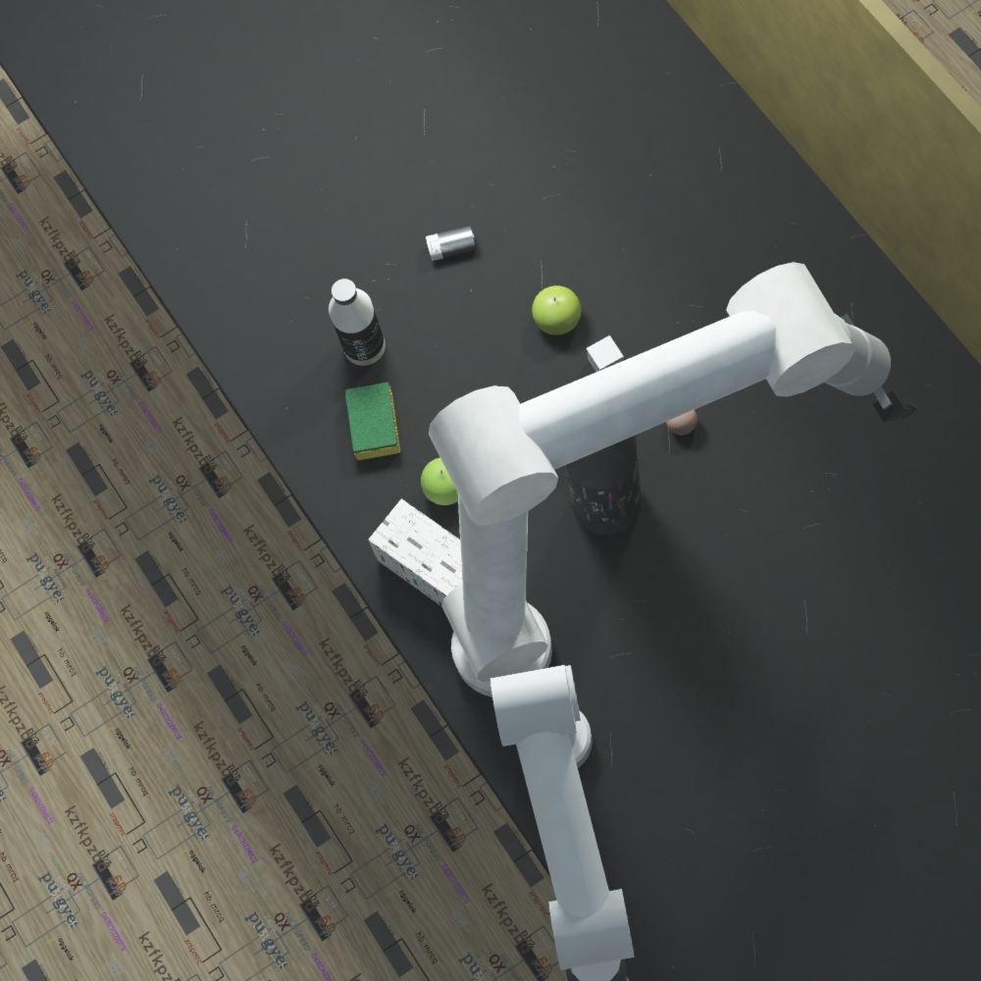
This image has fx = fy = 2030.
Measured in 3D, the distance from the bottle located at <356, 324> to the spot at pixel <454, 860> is 1.08 metres.
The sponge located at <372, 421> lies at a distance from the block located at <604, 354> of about 0.31 metres.
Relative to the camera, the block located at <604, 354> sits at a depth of 2.59 metres.
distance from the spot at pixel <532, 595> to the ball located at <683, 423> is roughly 0.29 metres
